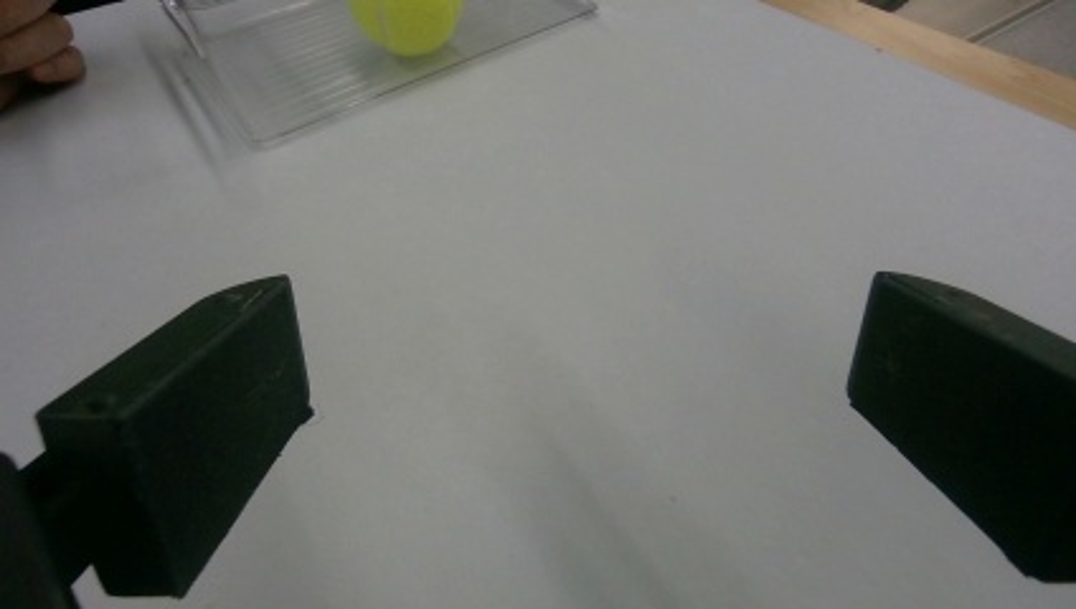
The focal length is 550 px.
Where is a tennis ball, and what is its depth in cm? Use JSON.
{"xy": [404, 34], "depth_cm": 32.5}
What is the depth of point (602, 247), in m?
0.247
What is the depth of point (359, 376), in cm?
21.0
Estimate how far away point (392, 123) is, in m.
0.312
